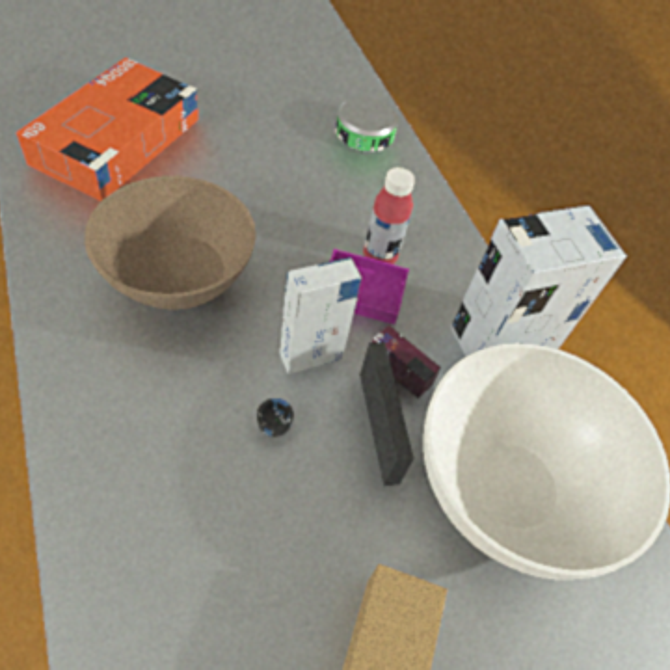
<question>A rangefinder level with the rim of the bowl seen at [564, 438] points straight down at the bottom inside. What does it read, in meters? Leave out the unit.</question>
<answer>0.087</answer>
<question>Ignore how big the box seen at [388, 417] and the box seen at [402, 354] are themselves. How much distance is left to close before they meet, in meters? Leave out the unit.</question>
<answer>0.011</answer>
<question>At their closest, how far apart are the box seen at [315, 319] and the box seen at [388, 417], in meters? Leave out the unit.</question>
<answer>0.026</answer>
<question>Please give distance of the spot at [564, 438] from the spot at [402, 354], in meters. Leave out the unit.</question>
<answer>0.183</answer>
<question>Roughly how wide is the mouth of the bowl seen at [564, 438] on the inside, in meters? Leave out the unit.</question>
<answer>0.208</answer>
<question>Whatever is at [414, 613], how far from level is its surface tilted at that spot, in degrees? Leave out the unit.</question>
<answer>0</answer>
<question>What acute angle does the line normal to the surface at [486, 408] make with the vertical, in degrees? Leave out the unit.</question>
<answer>42</answer>
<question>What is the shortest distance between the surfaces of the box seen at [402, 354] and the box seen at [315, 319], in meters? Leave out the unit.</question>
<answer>0.029</answer>
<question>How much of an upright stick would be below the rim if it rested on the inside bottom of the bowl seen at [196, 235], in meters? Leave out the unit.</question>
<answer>0.061</answer>
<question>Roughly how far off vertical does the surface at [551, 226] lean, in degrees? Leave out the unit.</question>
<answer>90</answer>
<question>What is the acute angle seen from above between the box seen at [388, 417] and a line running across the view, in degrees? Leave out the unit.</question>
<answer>80</answer>
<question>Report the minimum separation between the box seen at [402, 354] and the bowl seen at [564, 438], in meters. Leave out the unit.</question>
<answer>0.031</answer>
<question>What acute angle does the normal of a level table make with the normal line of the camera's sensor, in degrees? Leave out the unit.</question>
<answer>36</answer>
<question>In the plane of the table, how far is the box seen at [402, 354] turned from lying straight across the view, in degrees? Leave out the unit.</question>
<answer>44</answer>
